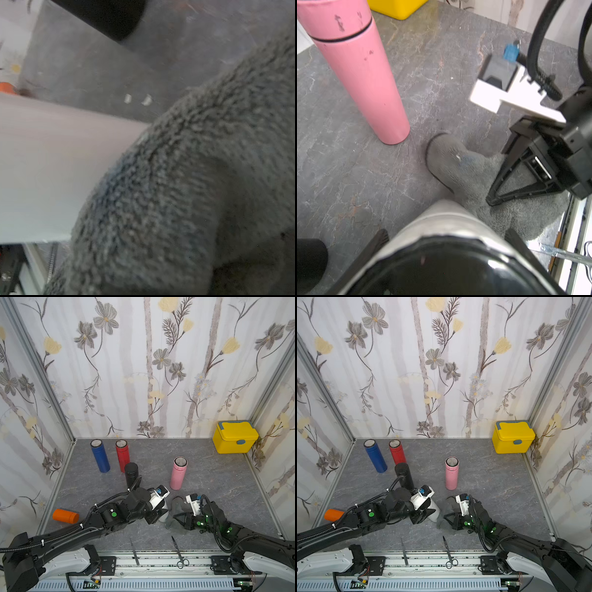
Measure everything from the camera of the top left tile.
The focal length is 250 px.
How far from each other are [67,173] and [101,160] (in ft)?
0.050

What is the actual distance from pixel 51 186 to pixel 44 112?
0.030 meters

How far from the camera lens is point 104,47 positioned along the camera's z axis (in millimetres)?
309

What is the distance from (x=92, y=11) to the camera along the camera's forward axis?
0.238 metres

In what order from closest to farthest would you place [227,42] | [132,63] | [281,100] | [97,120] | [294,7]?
1. [281,100]
2. [97,120]
3. [294,7]
4. [227,42]
5. [132,63]

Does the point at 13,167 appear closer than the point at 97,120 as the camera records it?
Yes

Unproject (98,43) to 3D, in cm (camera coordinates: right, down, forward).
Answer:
(-6.6, -12.9, 32.4)

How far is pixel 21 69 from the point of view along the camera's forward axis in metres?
0.586

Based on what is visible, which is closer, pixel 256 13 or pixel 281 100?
pixel 281 100

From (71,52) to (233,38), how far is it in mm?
277

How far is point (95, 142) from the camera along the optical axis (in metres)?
0.107

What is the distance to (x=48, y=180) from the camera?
0.301 ft

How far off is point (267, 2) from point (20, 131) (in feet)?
0.552

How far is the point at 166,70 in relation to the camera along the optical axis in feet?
0.722

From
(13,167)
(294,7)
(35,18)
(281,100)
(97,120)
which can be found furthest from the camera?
(35,18)

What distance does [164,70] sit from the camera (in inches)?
8.76

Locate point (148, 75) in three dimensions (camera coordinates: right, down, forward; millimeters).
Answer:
(0, -64, 236)

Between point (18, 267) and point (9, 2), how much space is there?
58.0 cm

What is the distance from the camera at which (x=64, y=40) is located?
0.417 metres

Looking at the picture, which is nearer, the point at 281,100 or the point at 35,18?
the point at 281,100

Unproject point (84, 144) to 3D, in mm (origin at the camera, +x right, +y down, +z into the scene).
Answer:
(-27, -1, 103)

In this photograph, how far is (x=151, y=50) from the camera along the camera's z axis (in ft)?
0.793

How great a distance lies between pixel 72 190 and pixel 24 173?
1.9 cm
